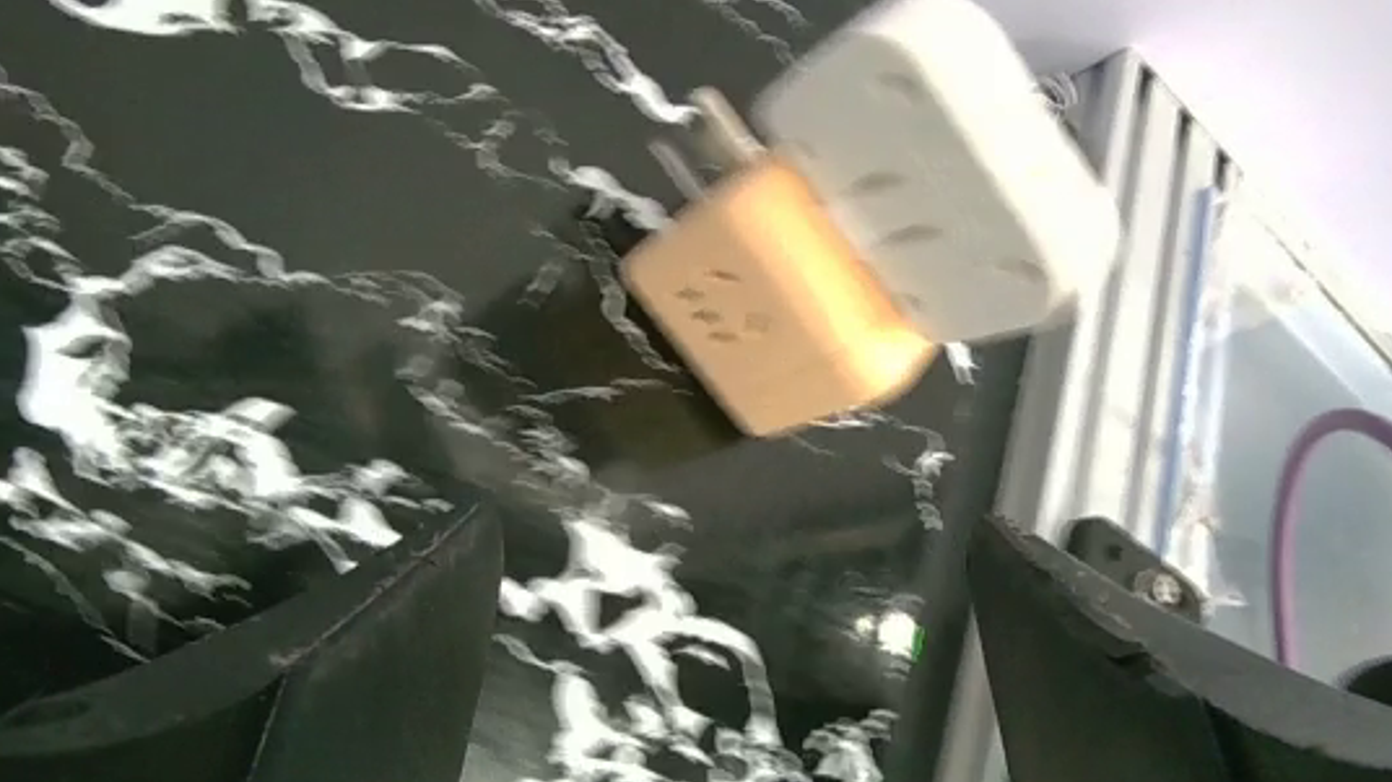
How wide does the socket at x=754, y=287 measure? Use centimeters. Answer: 5.8
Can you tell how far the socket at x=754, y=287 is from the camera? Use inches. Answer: 8.8
